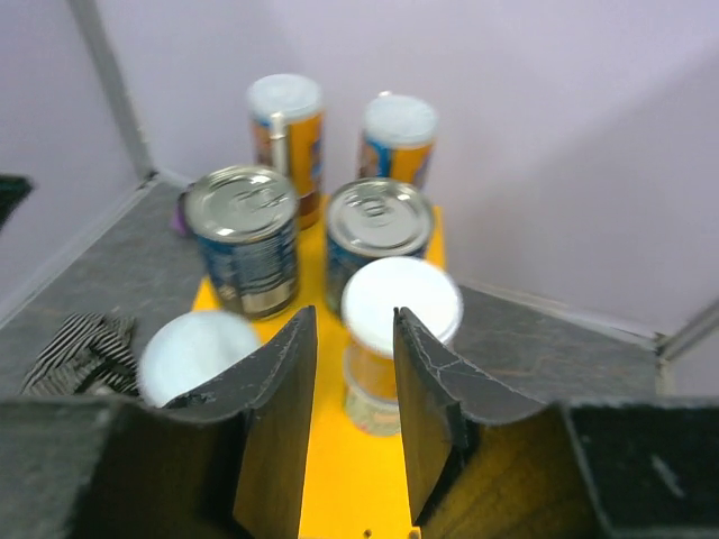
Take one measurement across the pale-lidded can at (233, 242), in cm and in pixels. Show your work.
Actual span: about 7.3 cm
Endpoints: (198, 242), (296, 242)
Apparent span = 296 - 198 = 98 px
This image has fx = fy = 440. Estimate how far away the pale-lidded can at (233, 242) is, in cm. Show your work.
Distance from the camera = focal length * actual span / apparent span = 440 * 7.3 / 98 = 32.8 cm
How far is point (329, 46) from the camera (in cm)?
64.6
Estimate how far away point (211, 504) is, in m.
0.051
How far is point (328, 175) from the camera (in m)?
0.826
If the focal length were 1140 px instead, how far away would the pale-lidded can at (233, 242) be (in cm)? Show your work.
Distance from the camera = focal length * actual span / apparent span = 1140 * 7.3 / 98 = 84.9 cm
